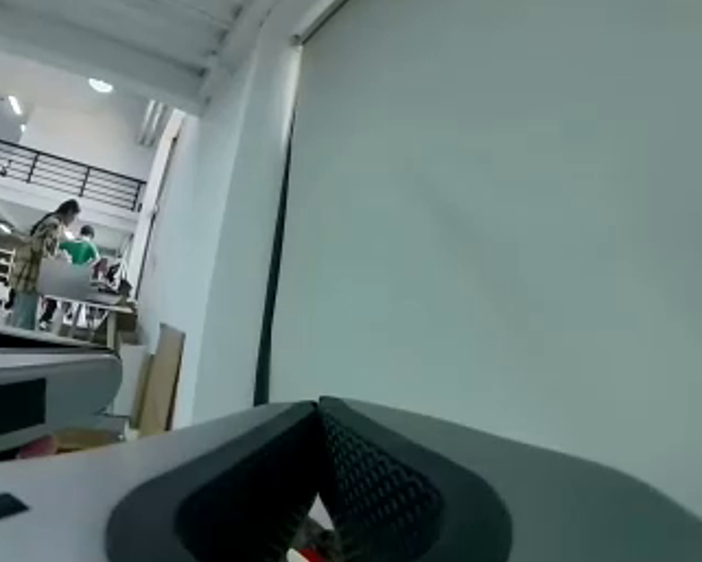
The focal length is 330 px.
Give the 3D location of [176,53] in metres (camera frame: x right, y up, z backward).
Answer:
(-1.250, 1.638, -1.848)

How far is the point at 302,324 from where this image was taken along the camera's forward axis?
43.85 inches

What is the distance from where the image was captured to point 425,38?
2.634 ft

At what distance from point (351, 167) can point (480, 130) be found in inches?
17.93

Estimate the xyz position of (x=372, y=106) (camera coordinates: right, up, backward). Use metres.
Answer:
(0.079, 0.553, -0.962)

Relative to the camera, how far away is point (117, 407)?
1840mm

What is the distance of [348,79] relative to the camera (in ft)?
3.592

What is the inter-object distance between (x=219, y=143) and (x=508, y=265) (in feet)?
4.930

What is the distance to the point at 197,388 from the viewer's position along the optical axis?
1.123 m

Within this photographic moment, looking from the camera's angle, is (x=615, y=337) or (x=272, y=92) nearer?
(x=615, y=337)

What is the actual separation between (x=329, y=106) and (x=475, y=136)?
0.728m

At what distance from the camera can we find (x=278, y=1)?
4.260ft

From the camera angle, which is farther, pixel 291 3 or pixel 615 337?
pixel 291 3

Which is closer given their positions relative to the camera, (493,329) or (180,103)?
(493,329)

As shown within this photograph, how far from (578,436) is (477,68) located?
0.764 meters

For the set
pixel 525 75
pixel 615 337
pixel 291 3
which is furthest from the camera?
pixel 291 3

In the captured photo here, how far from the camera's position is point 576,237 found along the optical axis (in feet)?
1.626

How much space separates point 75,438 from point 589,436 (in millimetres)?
2321

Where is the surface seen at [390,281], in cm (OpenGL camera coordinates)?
(9.8, -0.1, -82.1)

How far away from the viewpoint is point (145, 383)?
6.051 feet

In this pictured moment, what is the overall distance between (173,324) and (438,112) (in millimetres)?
1578

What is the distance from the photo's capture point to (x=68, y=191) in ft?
16.790

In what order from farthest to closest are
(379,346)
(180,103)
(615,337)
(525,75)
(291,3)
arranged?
1. (180,103)
2. (291,3)
3. (379,346)
4. (525,75)
5. (615,337)
